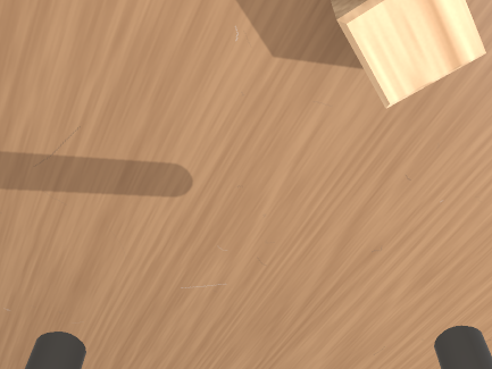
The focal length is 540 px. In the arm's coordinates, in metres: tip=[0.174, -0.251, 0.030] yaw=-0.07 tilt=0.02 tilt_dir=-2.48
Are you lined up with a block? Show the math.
Block: pixel (407, 18)
Where the gripper would land: (262, 192)
Error right in the picture ≈ 0.029 m
Error up in the picture ≈ 0.058 m
Picture right, in the arm's axes = (cos(yaw), sin(yaw)) = (cos(-0.07), sin(-0.07)) = (0.998, -0.070)
Picture up, in the arm's axes = (-sin(yaw), cos(yaw)) = (0.070, 0.998)
Move = error right · picture right + error up · picture up = 0.029 · (0.998, -0.070) + 0.058 · (0.070, 0.998) = (0.033, 0.056) m
New position = tip + move = (0.174, -0.251) + (0.033, 0.056) = (0.207, -0.195) m
Length of the move = √(0.033² + 0.056²) = 0.065 m
Lined up (within 0.02 m)? 0.065 ≥ 0.02, so no
